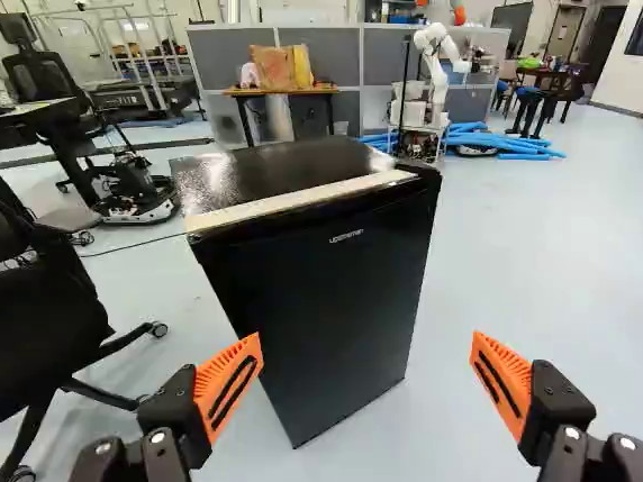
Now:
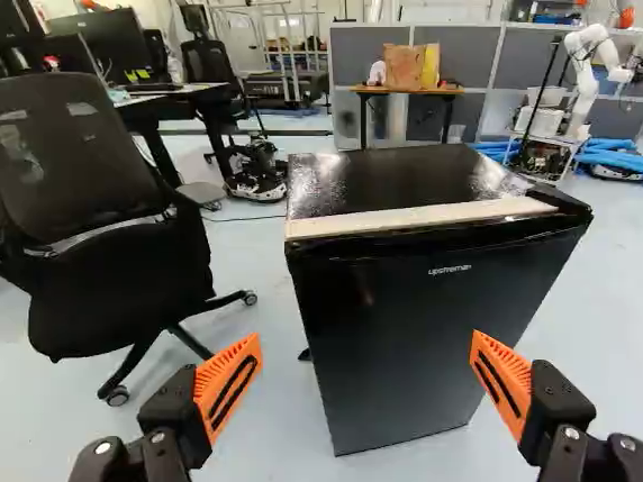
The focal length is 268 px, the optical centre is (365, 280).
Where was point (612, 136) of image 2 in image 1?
[467, 120]
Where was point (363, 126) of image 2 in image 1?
[247, 129]
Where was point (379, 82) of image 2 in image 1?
[253, 84]
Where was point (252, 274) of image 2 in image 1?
[155, 303]
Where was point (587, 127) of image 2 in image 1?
[446, 114]
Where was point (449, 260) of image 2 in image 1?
[343, 227]
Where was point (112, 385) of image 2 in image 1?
[12, 467]
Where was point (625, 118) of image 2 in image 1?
[473, 103]
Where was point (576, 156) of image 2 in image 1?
[443, 140]
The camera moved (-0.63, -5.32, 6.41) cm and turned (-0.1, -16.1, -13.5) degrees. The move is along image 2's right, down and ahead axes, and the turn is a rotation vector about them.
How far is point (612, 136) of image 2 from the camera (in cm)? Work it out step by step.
Match in image 1: (467, 120)
Lens distortion: small
With the camera's turn undone = (467, 120) rotated by (0.1, 16.1, 13.5) degrees = (611, 132)
Shift in y = 132 - 136 = -4 px, too small to triangulate
Depth by eye ≈ 290.3 cm
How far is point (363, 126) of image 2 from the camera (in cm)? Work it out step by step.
Match in image 1: (247, 129)
Lens distortion: small
With the camera's turn undone = (247, 129) rotated by (0.1, 16.1, 13.5) degrees = (363, 124)
Shift in y = 124 - 126 = -2 px, too small to triangulate
Depth by eye ≈ 284.8 cm
